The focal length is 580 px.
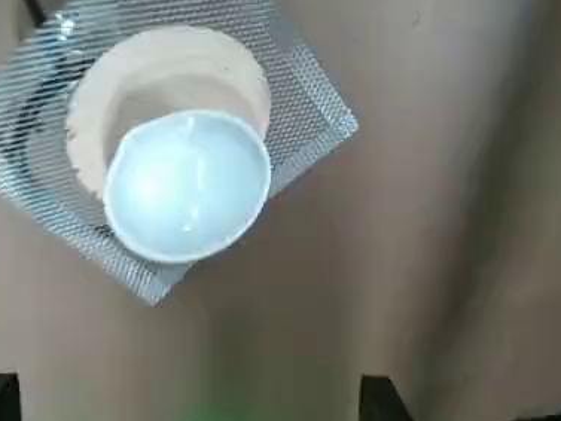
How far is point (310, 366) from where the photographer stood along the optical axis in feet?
1.943

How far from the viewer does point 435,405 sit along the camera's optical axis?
0.771 m

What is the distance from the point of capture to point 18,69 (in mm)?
188

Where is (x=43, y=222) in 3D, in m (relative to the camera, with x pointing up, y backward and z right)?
(-0.005, -0.224, -0.095)

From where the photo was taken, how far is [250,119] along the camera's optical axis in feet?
0.782

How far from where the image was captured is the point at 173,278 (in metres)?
0.266

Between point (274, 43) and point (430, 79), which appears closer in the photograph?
point (274, 43)

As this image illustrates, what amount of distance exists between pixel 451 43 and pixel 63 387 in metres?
0.404

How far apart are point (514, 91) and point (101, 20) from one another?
41.2 centimetres

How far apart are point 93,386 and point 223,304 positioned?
12.7 centimetres

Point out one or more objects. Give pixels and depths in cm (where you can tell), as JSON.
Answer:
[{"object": "wire-mesh stand", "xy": [302, 100]}, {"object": "crucible", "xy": [188, 183], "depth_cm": 21.0}]

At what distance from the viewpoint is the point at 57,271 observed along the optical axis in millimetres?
390

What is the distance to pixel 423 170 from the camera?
510 mm

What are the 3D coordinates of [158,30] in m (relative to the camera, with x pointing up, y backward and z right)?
(0.064, -0.201, -0.044)

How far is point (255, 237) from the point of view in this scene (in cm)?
46.0

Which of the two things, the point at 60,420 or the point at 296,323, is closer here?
the point at 60,420

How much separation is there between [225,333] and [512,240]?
0.331 metres
